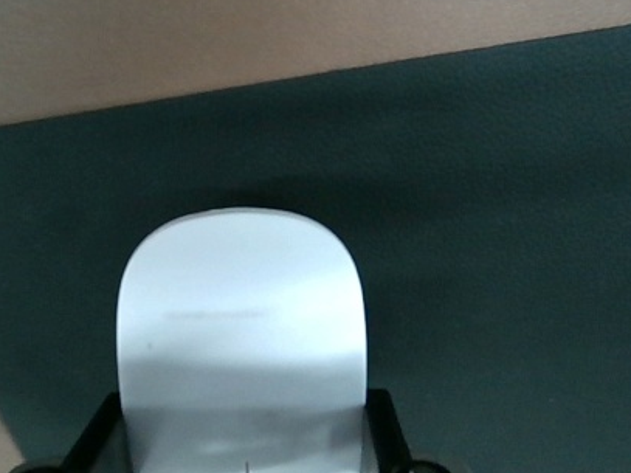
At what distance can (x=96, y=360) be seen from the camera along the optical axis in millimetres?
182

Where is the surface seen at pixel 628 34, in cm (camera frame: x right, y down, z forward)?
(7.5, -4.9, 14.4)

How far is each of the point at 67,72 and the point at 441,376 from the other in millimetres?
140

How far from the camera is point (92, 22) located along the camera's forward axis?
134mm

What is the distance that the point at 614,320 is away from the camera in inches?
7.37

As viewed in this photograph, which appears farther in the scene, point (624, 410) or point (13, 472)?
point (624, 410)

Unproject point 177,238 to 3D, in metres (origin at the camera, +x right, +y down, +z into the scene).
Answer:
(-0.032, 0.000, 0.139)

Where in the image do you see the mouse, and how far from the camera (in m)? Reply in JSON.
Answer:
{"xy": [244, 379], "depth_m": 0.149}

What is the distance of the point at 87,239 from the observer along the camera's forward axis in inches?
6.37

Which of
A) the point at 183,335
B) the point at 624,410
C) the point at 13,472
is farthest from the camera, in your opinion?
the point at 624,410

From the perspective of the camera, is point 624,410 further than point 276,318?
Yes

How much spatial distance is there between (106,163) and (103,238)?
2.2cm

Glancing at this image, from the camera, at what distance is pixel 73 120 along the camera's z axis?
145 mm

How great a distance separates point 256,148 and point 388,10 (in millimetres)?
46

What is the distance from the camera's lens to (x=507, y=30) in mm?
142

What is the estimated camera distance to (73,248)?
0.16 meters

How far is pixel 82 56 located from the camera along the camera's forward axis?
0.14 meters

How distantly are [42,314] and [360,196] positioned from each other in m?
0.10
